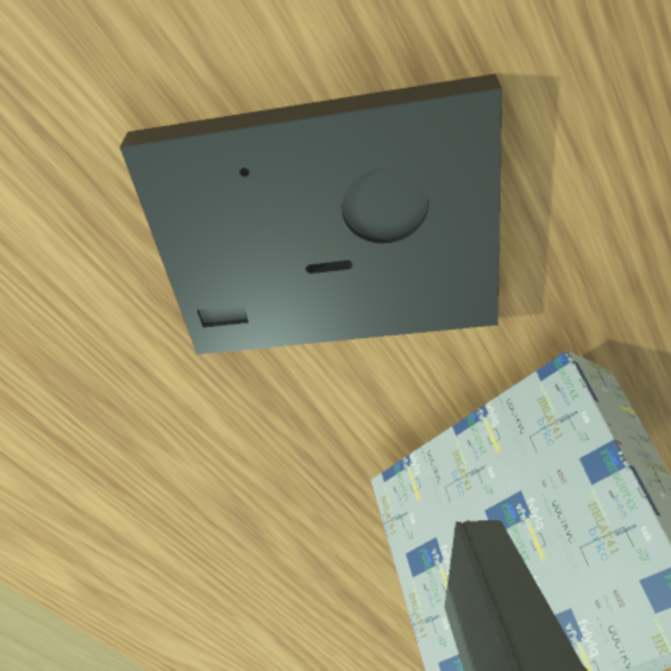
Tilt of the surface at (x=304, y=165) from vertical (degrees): 90 deg
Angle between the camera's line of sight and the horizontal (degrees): 48 deg
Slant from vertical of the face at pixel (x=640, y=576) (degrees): 18 deg
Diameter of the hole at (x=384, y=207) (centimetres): 4cm
